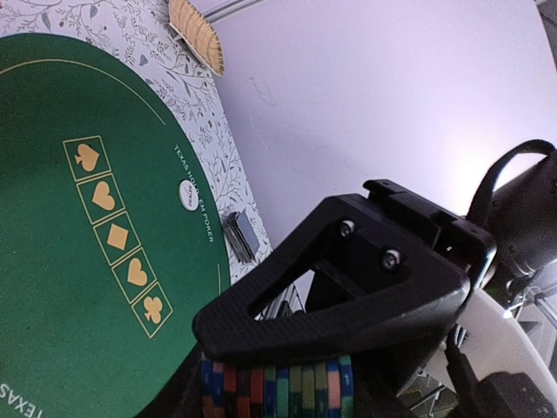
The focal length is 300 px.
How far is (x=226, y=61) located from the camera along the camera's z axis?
698 mm

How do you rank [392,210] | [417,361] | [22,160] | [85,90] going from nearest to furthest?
1. [417,361]
2. [392,210]
3. [22,160]
4. [85,90]

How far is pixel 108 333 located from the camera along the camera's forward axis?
231mm

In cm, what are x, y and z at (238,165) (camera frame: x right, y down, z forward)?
(-8.6, -8.9, 67.0)

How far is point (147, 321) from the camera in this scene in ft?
0.938

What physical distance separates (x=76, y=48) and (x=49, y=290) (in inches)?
10.56

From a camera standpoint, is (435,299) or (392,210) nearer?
(435,299)

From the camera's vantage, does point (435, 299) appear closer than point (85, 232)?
Yes

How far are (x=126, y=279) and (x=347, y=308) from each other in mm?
268

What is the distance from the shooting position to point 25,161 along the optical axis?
190mm

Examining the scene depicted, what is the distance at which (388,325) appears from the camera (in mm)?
75

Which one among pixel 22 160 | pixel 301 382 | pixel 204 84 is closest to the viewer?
pixel 301 382

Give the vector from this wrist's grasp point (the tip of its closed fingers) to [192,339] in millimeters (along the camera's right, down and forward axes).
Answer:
(-108, 122, 255)

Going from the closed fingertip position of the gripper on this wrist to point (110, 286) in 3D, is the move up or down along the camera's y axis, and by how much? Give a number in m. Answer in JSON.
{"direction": "down", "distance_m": 0.028}

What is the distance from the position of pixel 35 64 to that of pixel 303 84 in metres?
0.584

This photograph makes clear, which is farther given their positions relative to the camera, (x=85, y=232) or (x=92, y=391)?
(x=85, y=232)

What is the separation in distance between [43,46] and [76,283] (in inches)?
9.65

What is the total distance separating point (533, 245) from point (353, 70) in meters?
0.632

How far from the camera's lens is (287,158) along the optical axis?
73.6cm

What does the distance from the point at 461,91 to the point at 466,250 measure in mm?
699

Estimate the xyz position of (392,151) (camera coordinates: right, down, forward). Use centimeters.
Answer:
(28.1, -13.1, 67.6)

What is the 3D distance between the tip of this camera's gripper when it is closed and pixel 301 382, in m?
0.026

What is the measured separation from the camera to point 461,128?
2.034ft

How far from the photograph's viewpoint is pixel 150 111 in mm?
391

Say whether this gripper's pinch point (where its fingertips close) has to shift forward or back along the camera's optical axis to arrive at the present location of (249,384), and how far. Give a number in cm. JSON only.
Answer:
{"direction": "back", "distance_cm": 2.5}

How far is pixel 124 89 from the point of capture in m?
0.342

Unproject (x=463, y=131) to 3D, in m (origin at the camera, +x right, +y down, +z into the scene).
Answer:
(0.463, -0.183, 0.620)
